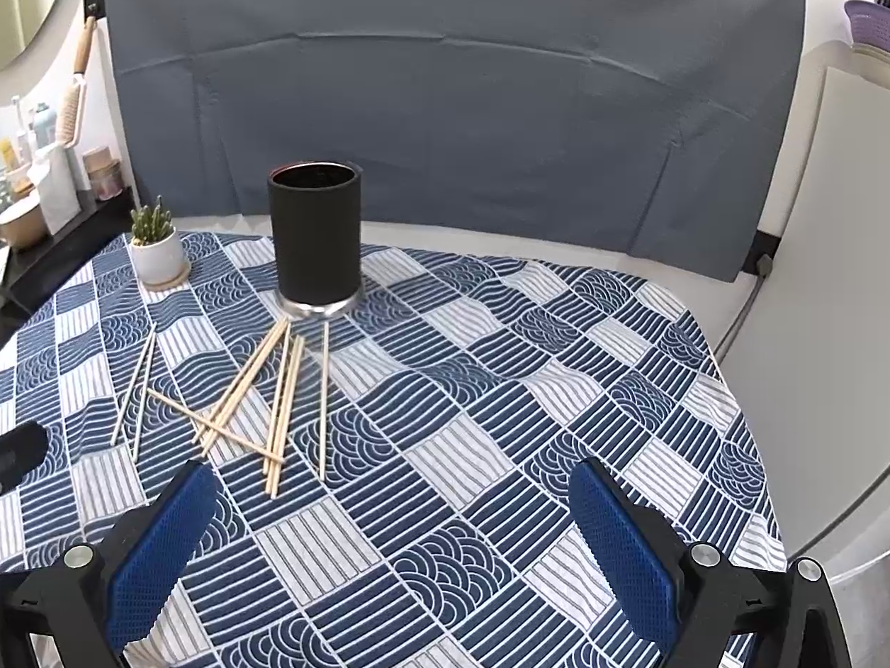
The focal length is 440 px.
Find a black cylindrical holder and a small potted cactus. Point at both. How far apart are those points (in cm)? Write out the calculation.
Black cylindrical holder: at (315, 201), depth ≈ 43.7 cm
Small potted cactus: at (158, 252), depth ≈ 52.9 cm
Difference across the image ≈ 23.8 cm
Depth difference = 52.9 − 43.7 = 9.2 cm
Straight-line distance = √(difference across the image² + depth difference²) = √(23.8² + 9.2²) = 25.5 cm
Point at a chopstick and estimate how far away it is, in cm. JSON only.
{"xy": [154, 393], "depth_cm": 41.6}
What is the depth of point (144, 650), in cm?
22.6
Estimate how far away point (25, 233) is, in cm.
53.9
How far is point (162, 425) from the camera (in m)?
0.391
